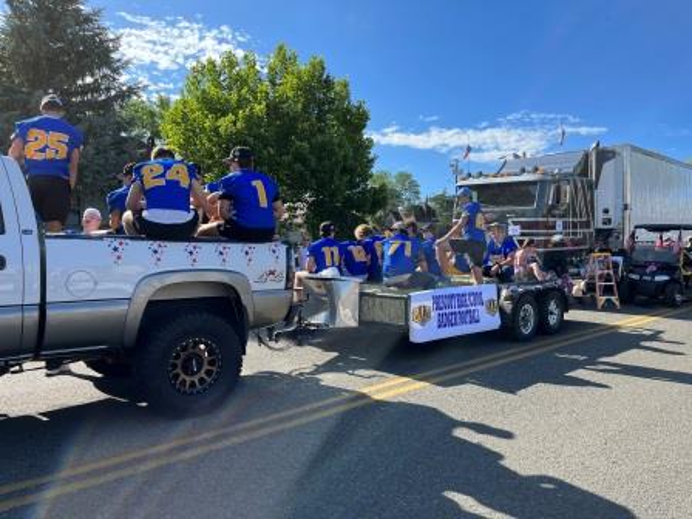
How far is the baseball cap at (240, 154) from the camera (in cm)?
614.5
